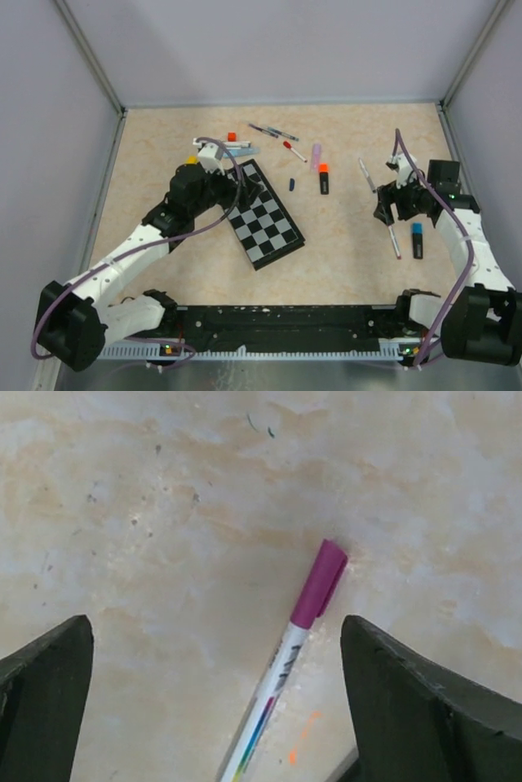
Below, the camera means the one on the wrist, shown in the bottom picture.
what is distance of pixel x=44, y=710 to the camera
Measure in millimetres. ~106 millimetres
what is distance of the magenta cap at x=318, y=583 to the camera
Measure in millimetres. ~241 millimetres
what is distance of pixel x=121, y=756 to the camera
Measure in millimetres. ~268 millimetres
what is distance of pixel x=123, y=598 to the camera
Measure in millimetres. ~253 millimetres
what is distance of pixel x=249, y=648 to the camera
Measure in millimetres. ~256 millimetres
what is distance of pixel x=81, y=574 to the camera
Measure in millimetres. ~252 millimetres
